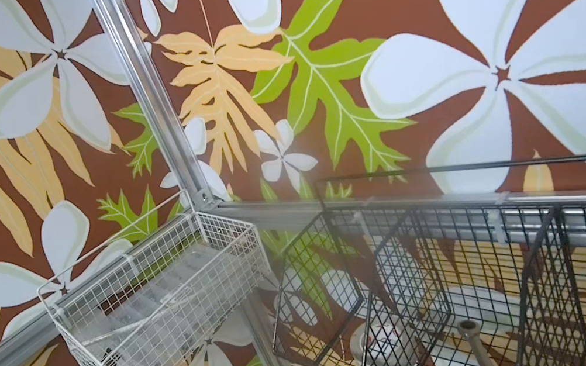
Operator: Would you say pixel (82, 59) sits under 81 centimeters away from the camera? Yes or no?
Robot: yes
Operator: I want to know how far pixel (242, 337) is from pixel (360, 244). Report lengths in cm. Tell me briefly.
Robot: The distance of pixel (242, 337) from pixel (360, 244) is about 37.5 centimeters.
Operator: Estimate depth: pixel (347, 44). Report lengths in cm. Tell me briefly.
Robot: The estimated depth of pixel (347, 44) from the camera is 39.1 centimeters.
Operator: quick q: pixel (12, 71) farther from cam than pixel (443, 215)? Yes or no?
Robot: yes
